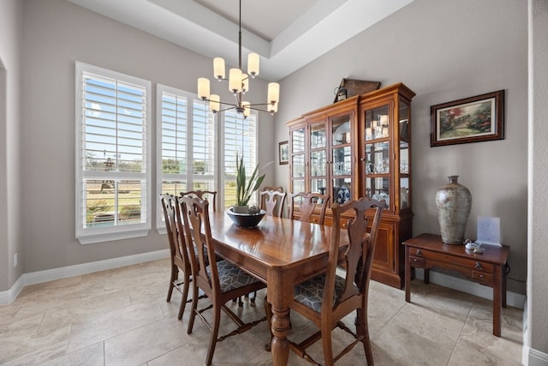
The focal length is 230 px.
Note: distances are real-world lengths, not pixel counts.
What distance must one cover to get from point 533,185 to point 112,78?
168 inches

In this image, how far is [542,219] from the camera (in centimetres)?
138

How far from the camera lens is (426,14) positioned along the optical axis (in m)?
2.59

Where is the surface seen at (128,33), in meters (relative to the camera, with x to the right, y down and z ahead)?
(-2.00, -2.05, 3.12)

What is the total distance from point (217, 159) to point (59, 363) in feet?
9.62

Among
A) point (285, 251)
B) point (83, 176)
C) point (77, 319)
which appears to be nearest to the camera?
point (285, 251)

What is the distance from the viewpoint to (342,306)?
1.28 m

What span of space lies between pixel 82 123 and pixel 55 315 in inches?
82.1

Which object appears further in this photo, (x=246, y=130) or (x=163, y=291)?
(x=246, y=130)

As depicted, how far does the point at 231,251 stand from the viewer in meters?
1.49

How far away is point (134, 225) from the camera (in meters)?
3.16

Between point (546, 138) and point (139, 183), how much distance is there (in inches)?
157

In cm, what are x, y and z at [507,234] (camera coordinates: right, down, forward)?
(219, 48, 213)

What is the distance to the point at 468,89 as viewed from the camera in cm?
233

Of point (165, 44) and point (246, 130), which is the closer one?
point (165, 44)

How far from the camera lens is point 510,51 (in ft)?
6.88

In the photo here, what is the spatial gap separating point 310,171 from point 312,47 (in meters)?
1.96

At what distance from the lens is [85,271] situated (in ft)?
9.32

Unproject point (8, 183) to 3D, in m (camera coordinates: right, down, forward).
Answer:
(-2.52, 0.00, 2.16)

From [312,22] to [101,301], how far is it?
4.12m

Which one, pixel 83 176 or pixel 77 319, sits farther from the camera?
pixel 83 176

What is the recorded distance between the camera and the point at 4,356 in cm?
151

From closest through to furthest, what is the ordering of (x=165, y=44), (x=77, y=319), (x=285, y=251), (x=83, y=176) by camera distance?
(x=285, y=251) → (x=77, y=319) → (x=83, y=176) → (x=165, y=44)
